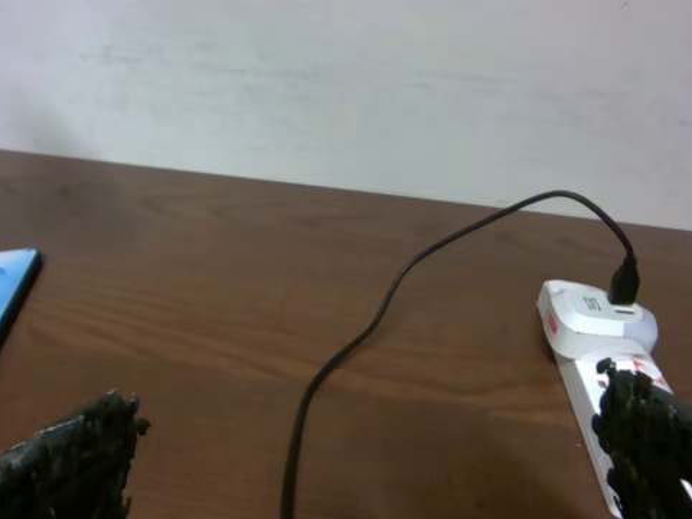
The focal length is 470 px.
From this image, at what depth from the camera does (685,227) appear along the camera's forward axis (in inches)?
22.48

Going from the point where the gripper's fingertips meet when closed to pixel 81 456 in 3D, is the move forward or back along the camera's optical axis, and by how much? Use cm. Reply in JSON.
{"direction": "back", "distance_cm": 1.9}

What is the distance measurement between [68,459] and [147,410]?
0.250 metres

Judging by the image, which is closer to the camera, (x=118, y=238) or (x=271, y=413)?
(x=271, y=413)

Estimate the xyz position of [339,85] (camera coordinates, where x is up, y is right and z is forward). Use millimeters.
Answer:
(208, -8, 558)

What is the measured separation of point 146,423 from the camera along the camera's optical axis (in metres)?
0.277

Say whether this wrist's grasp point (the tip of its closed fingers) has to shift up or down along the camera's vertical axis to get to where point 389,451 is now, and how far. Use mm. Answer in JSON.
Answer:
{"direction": "down", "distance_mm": 81}

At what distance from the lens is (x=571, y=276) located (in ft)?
1.518

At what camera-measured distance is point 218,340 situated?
35.7 cm

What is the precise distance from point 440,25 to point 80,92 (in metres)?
0.469

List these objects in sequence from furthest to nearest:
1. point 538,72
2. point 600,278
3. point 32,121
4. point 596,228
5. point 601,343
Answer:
point 32,121, point 596,228, point 538,72, point 600,278, point 601,343

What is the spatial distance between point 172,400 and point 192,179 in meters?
0.382

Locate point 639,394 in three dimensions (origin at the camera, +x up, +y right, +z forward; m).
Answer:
(-0.024, 0.052, 0.082)

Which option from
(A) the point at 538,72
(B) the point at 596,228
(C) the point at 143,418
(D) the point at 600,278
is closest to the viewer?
(C) the point at 143,418

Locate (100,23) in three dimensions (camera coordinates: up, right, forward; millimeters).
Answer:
(288, -300, 568)

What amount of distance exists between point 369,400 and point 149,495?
14.1cm

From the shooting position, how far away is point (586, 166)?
1.824 ft

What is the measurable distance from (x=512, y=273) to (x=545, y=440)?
0.202 metres

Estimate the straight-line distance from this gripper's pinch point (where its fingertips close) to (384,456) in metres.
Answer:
0.202

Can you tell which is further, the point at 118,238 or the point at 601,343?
the point at 118,238

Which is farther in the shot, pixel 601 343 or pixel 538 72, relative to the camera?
pixel 538 72

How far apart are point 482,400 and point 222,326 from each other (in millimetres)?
203

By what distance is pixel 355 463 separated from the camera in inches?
10.76

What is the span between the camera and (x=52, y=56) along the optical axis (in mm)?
599

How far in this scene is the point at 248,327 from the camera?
0.372 meters

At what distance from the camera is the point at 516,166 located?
570mm

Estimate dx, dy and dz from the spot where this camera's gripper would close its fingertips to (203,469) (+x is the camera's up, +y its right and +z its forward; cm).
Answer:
(-8.4, -8.1, 17.0)
